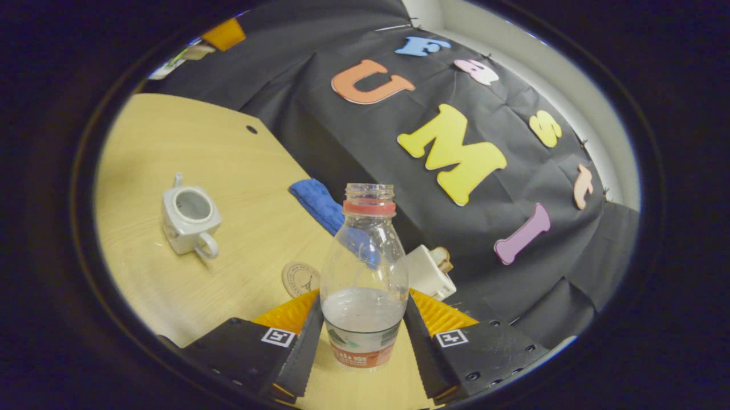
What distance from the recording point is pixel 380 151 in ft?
2.101

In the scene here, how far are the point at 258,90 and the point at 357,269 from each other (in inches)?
46.39

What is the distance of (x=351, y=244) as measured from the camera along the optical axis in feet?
0.347

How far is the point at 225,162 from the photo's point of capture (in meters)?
0.340

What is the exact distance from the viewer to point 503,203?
21.63 inches

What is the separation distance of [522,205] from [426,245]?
0.444 meters

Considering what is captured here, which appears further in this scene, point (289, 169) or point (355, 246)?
point (289, 169)

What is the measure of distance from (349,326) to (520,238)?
2.399 ft

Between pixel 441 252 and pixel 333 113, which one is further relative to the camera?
pixel 333 113

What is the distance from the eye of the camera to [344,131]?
0.651 metres

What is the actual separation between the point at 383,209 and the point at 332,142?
646 mm

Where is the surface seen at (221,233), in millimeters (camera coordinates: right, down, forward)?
(-227, 43, 216)

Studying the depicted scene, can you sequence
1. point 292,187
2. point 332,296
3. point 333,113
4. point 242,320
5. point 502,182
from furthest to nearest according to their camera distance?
point 333,113 > point 502,182 > point 292,187 > point 332,296 > point 242,320

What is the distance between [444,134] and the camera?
0.595 meters

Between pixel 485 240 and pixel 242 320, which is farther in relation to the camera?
pixel 485 240

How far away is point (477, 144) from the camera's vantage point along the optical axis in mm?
570

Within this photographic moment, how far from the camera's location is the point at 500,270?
545 mm

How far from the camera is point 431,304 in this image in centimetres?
10.5

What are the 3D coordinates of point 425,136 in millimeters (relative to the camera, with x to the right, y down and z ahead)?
(221, -311, 610)

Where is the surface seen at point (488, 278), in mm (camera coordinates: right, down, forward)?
(487, 316, 562)

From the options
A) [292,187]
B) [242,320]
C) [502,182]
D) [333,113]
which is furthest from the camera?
[333,113]

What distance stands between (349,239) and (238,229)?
0.256 metres

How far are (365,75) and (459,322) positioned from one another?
3.154 ft
